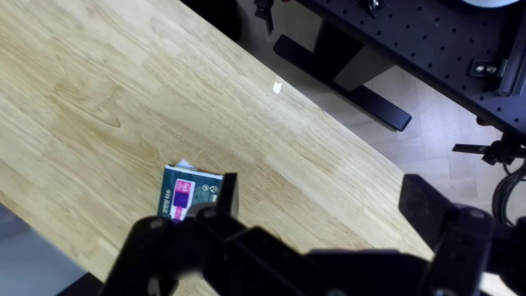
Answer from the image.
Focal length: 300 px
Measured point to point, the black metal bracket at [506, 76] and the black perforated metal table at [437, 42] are 10.3 centimeters apart.
